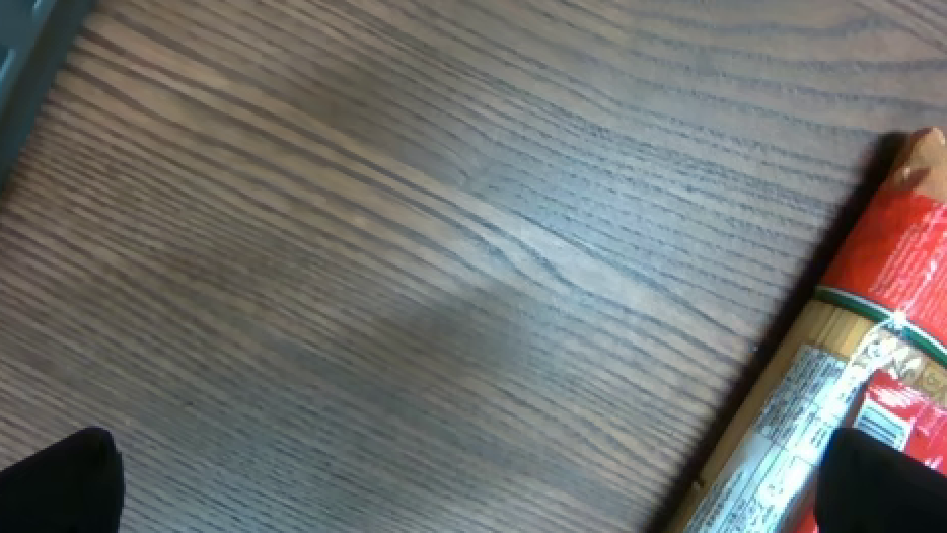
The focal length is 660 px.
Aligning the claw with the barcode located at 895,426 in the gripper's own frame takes 13.5 cm to the right and 7.0 cm down.
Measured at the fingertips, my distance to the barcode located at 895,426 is 17.3 cm.
